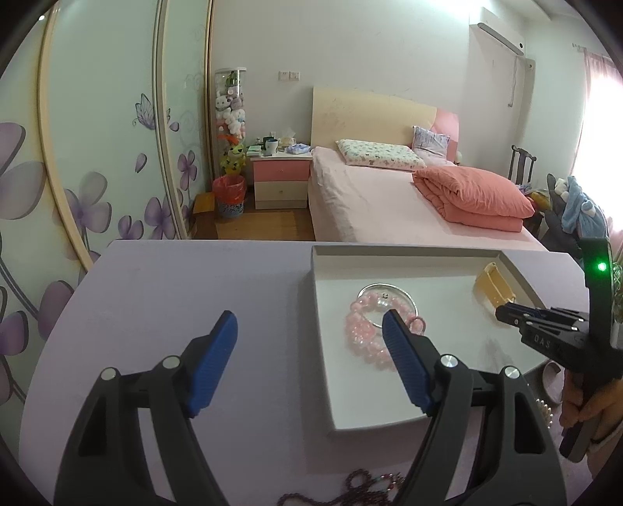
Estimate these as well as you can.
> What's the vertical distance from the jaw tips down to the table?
roughly 9.2cm
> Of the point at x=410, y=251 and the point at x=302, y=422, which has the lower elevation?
the point at x=302, y=422
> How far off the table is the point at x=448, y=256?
roughly 1.8cm
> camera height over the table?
roughly 20.0cm
